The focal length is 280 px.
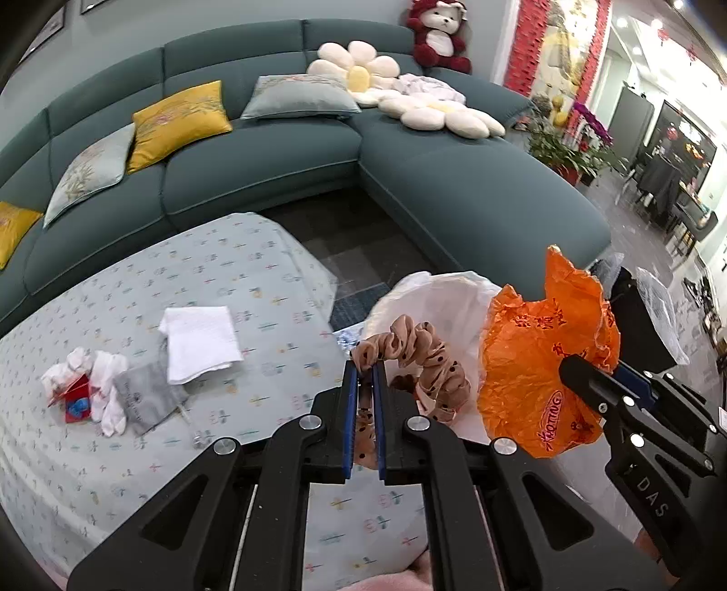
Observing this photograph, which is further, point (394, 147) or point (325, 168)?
point (325, 168)

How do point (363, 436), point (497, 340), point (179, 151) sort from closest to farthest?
1. point (363, 436)
2. point (497, 340)
3. point (179, 151)

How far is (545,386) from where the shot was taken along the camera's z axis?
0.445ft

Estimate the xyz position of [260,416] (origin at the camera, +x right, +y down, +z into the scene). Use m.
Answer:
(-0.110, 0.127, 0.262)

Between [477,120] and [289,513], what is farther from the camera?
[477,120]

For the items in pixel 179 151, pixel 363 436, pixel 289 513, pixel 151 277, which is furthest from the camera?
pixel 179 151

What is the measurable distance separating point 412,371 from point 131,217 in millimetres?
920

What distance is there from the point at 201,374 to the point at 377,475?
226 millimetres

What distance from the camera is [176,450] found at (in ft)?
0.721

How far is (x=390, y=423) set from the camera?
0.259 ft

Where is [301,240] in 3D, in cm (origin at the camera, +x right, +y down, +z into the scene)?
(-24.9, -21.9, 107.3)

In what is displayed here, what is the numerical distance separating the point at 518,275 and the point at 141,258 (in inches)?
29.55

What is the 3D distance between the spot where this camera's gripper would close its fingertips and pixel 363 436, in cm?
3.3

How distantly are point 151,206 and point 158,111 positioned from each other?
49.9 cm

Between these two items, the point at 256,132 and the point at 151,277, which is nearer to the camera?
the point at 151,277

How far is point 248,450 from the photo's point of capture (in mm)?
70

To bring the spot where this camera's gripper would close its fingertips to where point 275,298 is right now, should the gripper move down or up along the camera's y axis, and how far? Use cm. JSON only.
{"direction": "up", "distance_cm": 3.1}

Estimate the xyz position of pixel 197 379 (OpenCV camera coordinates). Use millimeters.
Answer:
(-195, 98, 276)

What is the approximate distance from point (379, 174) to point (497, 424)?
817 millimetres

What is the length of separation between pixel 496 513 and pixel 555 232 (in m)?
0.760

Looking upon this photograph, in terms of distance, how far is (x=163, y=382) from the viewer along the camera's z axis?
0.838 feet

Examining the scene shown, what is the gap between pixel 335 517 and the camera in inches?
8.03

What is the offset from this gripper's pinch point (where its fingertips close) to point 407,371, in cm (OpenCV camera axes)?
(2.2, 0.3, 0.7)

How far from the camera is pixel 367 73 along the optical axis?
109.7cm

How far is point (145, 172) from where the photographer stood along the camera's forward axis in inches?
26.53

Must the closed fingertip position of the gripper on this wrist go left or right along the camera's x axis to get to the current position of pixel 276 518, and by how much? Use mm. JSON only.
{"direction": "left", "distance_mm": 18}

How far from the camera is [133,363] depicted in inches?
10.74
